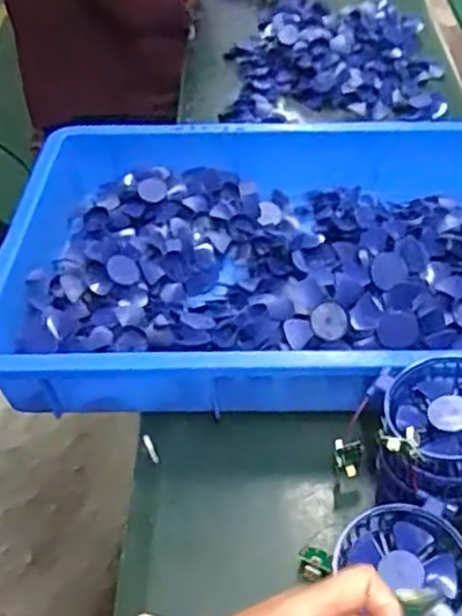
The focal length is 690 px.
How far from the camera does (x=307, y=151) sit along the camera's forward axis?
2.646 ft

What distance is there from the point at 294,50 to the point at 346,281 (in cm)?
57.4

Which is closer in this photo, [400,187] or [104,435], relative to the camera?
[400,187]

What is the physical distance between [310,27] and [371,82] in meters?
0.13

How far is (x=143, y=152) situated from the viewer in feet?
2.67

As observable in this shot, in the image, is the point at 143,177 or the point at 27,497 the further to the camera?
the point at 27,497

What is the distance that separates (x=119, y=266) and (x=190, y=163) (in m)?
0.18

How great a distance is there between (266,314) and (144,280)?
0.15m

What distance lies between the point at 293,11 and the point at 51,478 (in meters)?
0.75

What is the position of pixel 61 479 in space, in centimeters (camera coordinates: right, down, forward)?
(-24.0, 24.8, 96.3)

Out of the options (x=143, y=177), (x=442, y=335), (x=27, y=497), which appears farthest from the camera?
(x=27, y=497)

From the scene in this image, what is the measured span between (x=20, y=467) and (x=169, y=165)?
46.7cm

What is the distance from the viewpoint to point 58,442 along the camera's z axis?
97.6cm

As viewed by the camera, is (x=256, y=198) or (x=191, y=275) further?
(x=256, y=198)

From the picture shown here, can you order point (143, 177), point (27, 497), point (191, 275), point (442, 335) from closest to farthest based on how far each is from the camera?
point (442, 335), point (191, 275), point (143, 177), point (27, 497)

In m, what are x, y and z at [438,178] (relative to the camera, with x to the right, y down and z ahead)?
(0.239, -0.140, 0.821)

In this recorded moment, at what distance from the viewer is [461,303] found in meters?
0.57

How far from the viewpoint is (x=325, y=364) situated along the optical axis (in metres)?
0.54

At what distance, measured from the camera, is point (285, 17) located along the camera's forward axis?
3.594 ft

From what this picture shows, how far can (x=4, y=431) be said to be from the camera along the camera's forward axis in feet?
3.19

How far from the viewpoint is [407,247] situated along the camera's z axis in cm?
59.2

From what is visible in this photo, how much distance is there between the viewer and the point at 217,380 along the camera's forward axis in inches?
22.00

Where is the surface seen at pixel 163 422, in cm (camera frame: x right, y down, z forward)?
(-5.9, 10.3, 60.1)
